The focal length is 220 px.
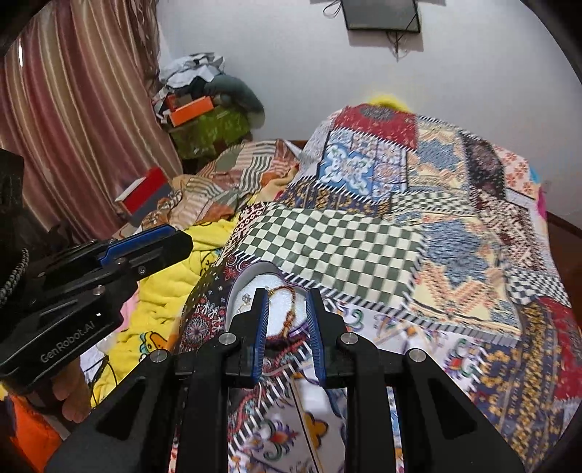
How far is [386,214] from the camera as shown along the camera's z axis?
38.1cm

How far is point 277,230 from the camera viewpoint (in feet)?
1.057

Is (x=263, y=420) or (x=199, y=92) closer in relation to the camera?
(x=263, y=420)

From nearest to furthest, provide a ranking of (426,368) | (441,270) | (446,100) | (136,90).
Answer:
(426,368)
(441,270)
(446,100)
(136,90)

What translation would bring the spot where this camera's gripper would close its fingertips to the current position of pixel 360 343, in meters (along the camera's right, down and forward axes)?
(0.027, 0.002, -0.055)

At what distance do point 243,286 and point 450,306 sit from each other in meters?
0.247

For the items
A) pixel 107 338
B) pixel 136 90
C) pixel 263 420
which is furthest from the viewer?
pixel 136 90

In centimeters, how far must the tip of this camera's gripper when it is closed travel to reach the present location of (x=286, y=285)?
12.7

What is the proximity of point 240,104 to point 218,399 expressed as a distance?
65.20 inches

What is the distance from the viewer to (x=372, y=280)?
238mm

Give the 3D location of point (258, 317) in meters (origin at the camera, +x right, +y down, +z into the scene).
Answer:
(-0.011, 0.034, 0.094)

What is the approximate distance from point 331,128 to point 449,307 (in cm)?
52.2

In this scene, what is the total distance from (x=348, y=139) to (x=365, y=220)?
30.8 cm

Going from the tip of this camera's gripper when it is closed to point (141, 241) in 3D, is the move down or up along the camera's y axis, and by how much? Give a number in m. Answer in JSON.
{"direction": "up", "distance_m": 0.036}

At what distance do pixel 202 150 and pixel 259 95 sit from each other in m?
0.568

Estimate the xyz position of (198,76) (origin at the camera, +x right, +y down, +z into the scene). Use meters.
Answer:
(-0.536, -1.032, 1.063)

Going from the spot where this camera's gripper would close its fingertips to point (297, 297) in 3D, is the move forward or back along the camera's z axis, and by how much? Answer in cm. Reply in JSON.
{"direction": "forward", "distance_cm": 11.2}

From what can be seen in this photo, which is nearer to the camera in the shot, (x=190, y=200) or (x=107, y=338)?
(x=107, y=338)

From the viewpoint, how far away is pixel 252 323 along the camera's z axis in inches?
3.55

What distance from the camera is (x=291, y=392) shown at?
0.186 metres

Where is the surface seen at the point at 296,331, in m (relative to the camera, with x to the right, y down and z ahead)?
(0.012, 0.091, 0.214)

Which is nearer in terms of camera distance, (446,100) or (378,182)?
(378,182)

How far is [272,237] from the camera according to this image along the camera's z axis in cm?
31.8

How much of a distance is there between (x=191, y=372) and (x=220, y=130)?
60.32 inches

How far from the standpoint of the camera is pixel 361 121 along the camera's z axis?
52.8cm

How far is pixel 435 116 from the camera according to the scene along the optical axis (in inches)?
36.51

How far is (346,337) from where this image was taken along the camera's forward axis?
0.077 metres
